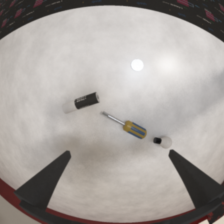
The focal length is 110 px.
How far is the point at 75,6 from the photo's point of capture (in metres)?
0.591

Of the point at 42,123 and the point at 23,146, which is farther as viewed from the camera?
the point at 23,146

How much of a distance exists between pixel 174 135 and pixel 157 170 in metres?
0.100

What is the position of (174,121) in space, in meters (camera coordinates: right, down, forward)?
(0.121, 0.019, 0.182)

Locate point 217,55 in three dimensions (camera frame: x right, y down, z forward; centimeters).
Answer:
(23.8, -13.1, 13.2)

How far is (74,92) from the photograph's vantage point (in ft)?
0.590

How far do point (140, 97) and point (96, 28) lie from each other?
14.6 centimetres

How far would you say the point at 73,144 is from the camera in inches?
8.23

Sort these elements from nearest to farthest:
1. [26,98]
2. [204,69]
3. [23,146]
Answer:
[204,69] < [26,98] < [23,146]

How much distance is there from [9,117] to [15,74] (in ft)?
0.408

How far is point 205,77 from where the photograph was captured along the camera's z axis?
0.498ft

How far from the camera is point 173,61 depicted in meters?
0.153

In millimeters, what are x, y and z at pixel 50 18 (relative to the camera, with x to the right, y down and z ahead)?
(-138, -197, 140)

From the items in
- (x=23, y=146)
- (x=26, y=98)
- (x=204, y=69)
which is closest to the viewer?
(x=204, y=69)

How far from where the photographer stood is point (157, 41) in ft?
0.479

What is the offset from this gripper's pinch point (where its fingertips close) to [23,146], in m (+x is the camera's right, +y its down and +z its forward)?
(-0.270, 0.055, 0.128)

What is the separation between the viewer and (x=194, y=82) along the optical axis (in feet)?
0.519

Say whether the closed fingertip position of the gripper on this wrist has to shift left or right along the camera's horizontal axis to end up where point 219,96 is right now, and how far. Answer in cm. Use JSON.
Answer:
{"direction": "right", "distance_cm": 24.3}

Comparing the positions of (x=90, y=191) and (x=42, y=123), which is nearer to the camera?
(x=42, y=123)

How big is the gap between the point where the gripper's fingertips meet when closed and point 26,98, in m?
0.233

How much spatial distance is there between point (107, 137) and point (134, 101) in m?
0.083

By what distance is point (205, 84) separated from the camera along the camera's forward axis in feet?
0.511

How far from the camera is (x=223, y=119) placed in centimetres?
17.1

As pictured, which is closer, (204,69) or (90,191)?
(204,69)

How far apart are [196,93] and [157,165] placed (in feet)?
0.596

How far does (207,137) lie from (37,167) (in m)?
0.494

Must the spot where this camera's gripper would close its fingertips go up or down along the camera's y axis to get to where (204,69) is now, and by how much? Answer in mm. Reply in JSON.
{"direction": "up", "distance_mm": 135}
